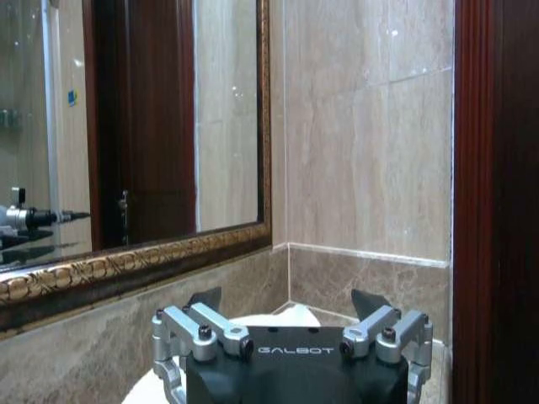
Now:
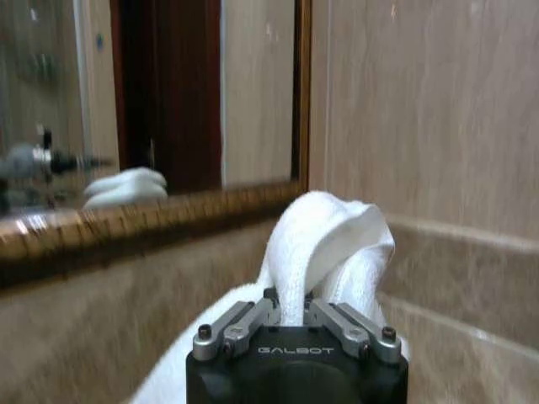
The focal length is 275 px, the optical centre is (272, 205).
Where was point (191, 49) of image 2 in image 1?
[165, 108]
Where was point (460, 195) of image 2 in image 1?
[384, 228]
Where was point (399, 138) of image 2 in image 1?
[340, 186]
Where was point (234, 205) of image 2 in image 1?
[215, 246]
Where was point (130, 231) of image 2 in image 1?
[138, 270]
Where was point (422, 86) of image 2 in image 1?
[354, 147]
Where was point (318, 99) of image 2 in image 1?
[278, 156]
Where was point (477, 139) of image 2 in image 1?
[392, 186]
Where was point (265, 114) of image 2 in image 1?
[234, 167]
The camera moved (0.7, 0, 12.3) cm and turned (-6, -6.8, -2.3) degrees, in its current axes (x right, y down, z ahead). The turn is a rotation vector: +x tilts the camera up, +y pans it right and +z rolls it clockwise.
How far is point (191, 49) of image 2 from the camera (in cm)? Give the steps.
Same point in image 1: (165, 108)
Lens distortion: small, but non-square pixels can throw off triangulation
Estimated depth ~ 105.3 cm
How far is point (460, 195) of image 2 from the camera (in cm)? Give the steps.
Same point in image 1: (384, 228)
Lens distortion: small
Corrected for the turn = (384, 228) rotated by (6, 6.8, 2.3) degrees = (423, 205)
Shift in x = 423 - 460 = -37 px
Pixels from centre = 423 - 272 = 151 px
Depth = (focal length * move right - pixels from centre * move ahead) / shift = (275 * 0.7 - 151 * 12.3) / (-37) = (192.5 - 1857.3) / (-37) = -1664.8 / (-37) = 45.0 cm
